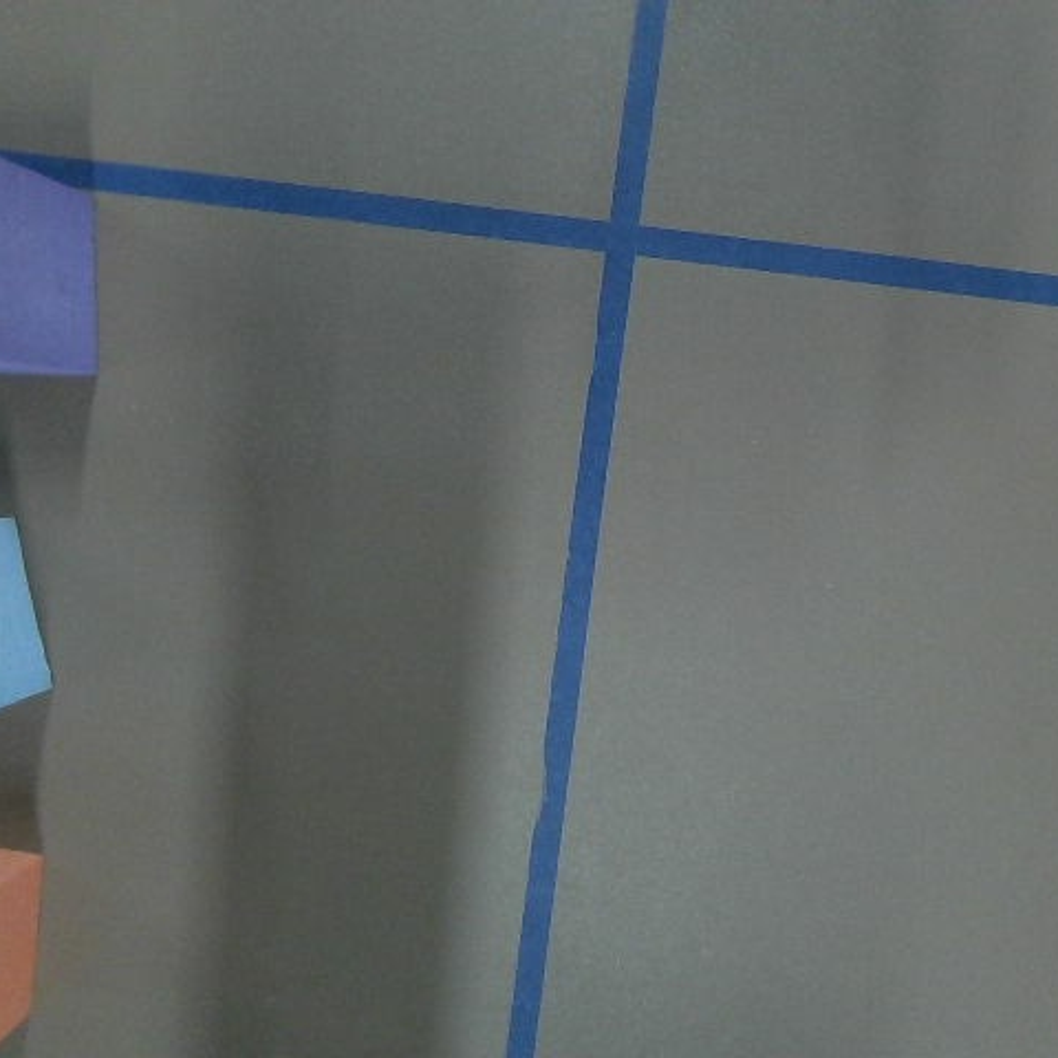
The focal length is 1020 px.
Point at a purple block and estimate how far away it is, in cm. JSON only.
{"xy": [7, 232], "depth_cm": 30.0}
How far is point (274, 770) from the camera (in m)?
0.36
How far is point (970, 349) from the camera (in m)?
0.35
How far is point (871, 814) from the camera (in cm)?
36.0
